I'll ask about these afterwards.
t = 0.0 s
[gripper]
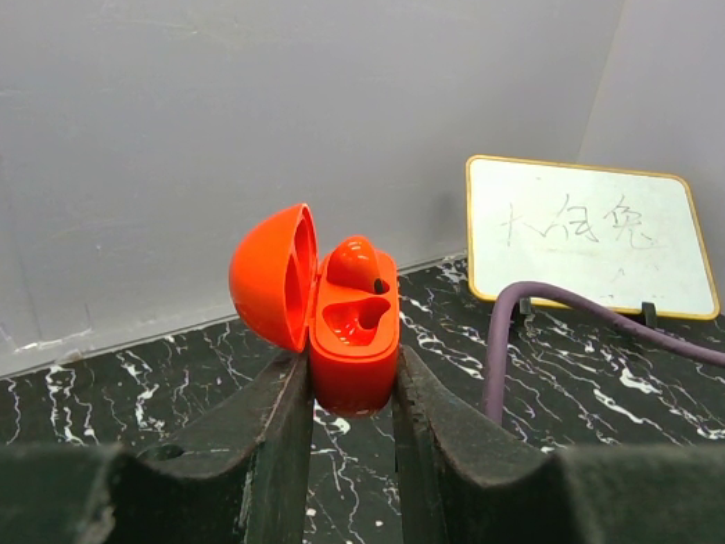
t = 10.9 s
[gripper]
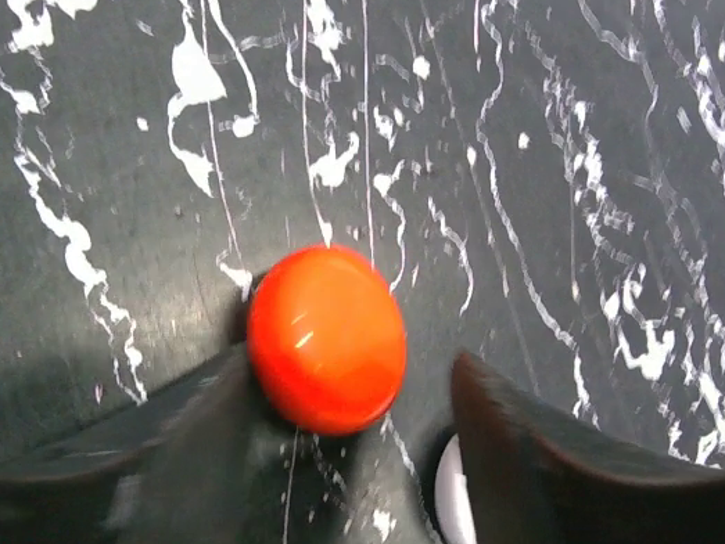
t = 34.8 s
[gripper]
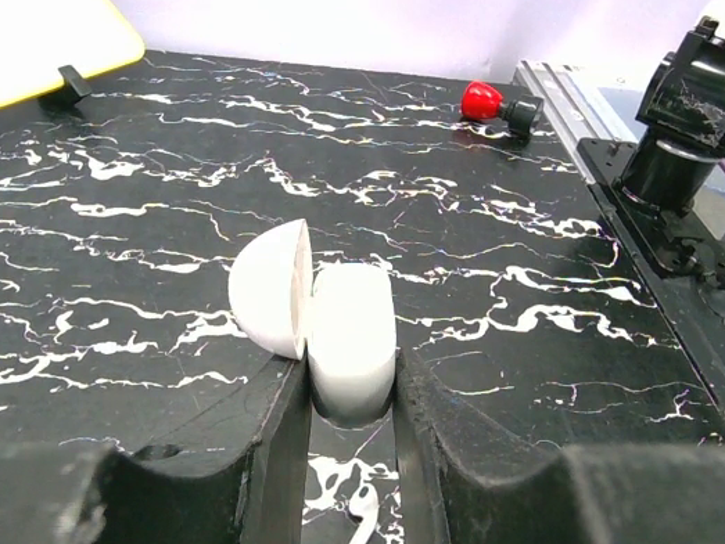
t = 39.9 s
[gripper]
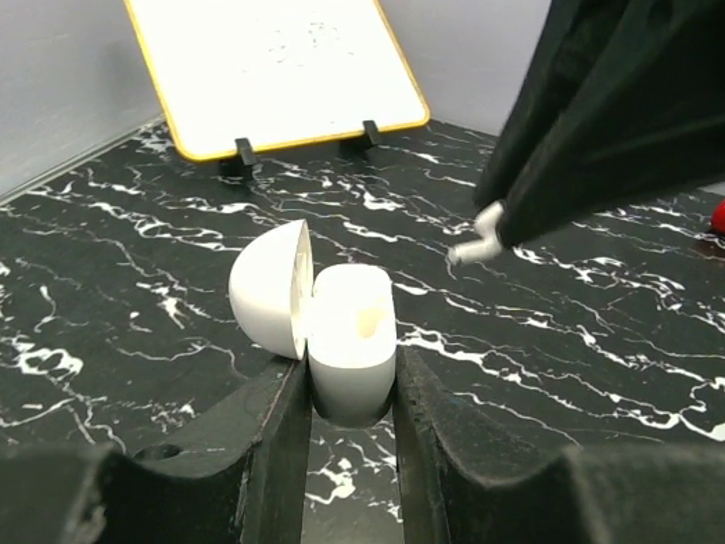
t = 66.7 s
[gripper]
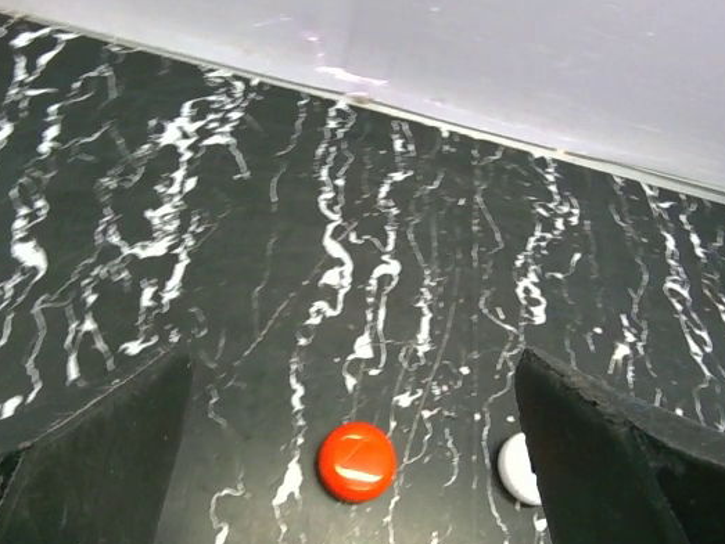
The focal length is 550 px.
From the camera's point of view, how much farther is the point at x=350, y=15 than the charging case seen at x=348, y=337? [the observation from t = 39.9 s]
53.5 cm
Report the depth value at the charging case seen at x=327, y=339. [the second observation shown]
12.8 cm
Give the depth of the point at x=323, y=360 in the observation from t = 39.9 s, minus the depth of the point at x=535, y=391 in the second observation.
-7.4 cm
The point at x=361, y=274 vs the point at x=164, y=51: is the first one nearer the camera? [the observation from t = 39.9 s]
yep
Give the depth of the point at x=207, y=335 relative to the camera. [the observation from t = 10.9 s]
14.8 cm
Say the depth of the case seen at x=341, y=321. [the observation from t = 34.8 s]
12.7 cm
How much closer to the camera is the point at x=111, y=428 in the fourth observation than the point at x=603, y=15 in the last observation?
16.9 cm
